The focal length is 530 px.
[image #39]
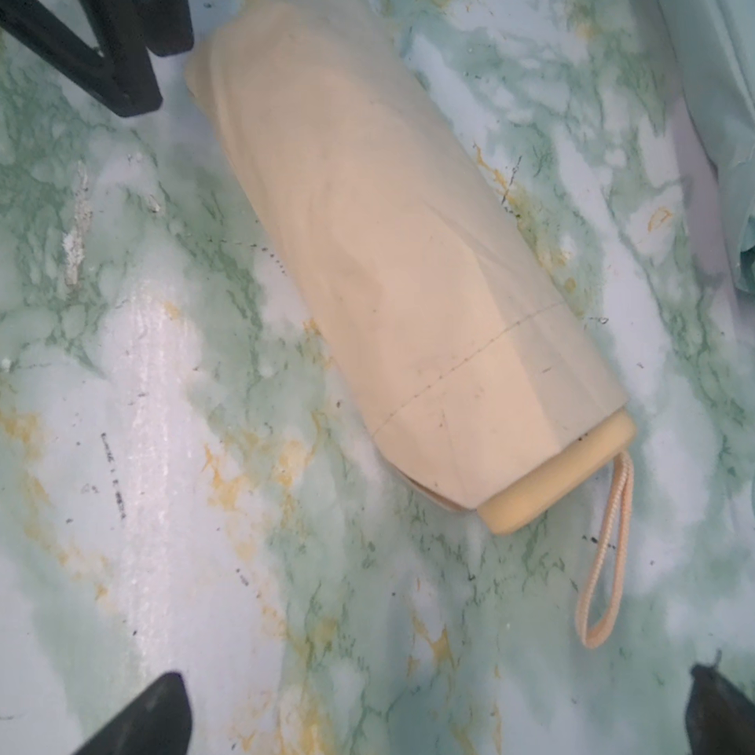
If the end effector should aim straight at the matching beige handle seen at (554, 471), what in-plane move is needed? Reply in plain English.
Shift 34 mm right and 8 mm up.

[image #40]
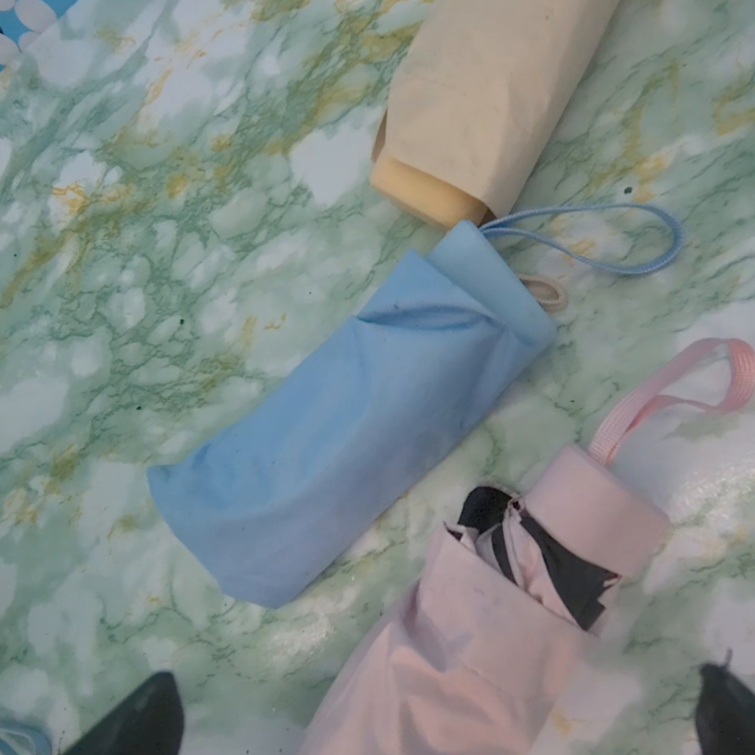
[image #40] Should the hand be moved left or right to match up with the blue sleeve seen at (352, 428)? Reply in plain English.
left

